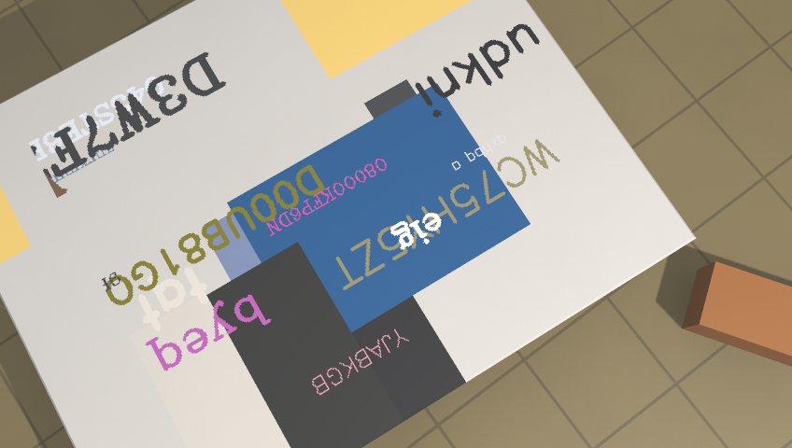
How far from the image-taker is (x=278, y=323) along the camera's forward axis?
24.1 cm

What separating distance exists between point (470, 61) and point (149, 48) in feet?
0.367

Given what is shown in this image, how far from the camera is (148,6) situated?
1.093ft

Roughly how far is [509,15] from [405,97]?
0.157ft

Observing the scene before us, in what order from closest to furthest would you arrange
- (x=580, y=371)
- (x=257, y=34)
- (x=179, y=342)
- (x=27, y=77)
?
(x=179, y=342) < (x=257, y=34) < (x=580, y=371) < (x=27, y=77)

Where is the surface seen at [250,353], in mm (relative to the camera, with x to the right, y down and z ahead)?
(-46, 41, 239)

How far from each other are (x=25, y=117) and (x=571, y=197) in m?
0.187

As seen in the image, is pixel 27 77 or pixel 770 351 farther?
pixel 27 77

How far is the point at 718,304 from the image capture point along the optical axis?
0.284 m

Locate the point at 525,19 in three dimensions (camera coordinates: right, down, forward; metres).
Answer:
(0.045, -0.072, 0.265)

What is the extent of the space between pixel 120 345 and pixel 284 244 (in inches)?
2.39

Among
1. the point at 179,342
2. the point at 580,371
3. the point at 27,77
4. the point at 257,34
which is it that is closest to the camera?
the point at 179,342

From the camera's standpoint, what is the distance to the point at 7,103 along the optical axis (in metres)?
0.259

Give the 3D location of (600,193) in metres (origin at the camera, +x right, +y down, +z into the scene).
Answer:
(0.068, -0.010, 0.251)

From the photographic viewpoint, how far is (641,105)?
0.322 meters

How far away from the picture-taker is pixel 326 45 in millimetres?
263

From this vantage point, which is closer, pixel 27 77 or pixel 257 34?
pixel 257 34

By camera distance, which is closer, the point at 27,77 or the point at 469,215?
the point at 469,215

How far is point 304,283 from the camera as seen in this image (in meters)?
0.244

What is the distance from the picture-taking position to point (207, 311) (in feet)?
0.795

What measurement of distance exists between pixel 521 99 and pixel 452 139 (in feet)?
0.092

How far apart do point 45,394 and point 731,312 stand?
0.266 meters

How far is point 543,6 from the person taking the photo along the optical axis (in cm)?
33.2
